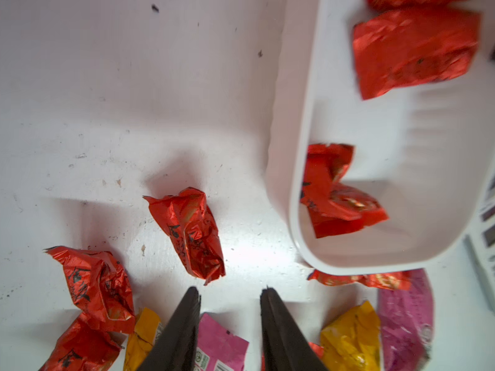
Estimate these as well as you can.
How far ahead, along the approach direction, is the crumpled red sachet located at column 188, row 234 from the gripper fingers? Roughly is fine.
7 cm
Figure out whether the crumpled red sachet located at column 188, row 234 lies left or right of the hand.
left
